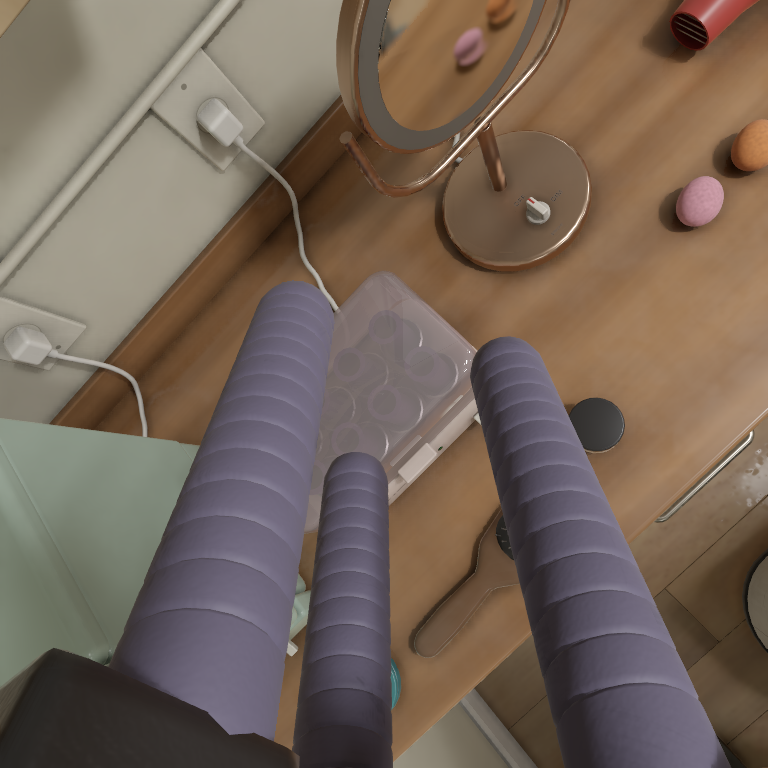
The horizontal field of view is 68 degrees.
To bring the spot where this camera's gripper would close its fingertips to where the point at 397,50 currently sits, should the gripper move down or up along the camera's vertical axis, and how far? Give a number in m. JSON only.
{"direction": "up", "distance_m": 0.215}

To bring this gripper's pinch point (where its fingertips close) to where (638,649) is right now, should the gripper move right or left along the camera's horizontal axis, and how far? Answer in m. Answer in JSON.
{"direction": "right", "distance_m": 0.029}

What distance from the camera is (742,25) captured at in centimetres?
57.1

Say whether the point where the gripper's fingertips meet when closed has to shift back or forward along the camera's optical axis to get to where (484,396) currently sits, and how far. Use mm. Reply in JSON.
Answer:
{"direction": "back", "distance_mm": 25}

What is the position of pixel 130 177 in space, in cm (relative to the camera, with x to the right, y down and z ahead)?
(-24.7, -20.1, 55.1)

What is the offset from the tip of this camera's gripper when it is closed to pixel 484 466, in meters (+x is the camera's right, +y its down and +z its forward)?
(0.102, 0.086, 0.437)

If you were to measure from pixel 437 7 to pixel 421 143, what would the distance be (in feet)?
0.331

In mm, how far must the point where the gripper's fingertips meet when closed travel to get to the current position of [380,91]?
312

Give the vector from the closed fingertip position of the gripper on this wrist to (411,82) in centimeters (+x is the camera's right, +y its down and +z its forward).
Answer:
(1.9, -20.9, 25.5)

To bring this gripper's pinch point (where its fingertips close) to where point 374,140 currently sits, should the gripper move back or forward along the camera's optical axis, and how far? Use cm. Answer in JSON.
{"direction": "forward", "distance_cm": 27.4}

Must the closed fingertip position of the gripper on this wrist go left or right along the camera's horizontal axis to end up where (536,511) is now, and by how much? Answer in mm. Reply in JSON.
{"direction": "right", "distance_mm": 23}

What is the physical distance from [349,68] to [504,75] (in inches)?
6.61

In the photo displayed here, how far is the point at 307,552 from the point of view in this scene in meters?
0.625

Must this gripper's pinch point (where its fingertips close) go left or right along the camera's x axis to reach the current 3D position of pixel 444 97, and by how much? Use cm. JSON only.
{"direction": "right", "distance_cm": 4.5}

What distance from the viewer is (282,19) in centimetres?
54.1

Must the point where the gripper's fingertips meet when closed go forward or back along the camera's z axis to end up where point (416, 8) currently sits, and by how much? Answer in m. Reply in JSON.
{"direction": "forward", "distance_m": 0.213}

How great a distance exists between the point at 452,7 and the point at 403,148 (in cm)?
9.9

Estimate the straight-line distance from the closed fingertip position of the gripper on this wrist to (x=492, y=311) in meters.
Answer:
0.484

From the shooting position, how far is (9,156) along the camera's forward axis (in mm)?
467

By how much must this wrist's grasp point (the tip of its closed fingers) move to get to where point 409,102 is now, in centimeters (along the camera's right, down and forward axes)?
(1.8, -20.2, 26.8)
